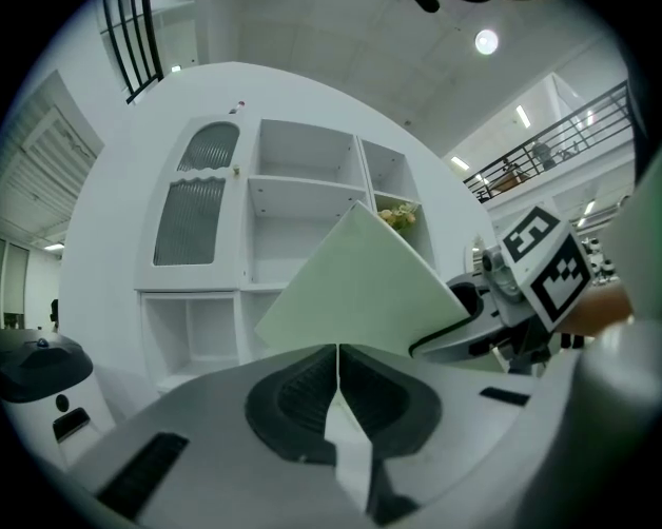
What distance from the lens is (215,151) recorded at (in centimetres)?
37.7

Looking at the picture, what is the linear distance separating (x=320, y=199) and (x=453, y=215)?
1244mm

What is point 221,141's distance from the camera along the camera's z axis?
0.39 metres

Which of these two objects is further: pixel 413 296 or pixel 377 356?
pixel 413 296

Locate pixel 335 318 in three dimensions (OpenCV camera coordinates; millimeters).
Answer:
(5, 57, 162)

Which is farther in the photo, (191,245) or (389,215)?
(389,215)

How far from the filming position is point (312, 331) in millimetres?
176

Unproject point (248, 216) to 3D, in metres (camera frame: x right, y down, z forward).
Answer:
(-0.258, -0.149, 0.453)

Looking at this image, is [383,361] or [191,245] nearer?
[383,361]

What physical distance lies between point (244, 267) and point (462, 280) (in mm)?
466

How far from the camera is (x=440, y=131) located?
10.584 feet

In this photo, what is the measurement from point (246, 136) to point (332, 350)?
65.1 centimetres

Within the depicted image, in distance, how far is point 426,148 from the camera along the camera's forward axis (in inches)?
51.41

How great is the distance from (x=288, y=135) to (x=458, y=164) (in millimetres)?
6541

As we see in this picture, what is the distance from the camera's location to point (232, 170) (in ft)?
1.24

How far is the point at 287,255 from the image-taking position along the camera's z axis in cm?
63.3

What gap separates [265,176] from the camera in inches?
16.57

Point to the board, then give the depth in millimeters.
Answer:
[359,283], 145 millimeters
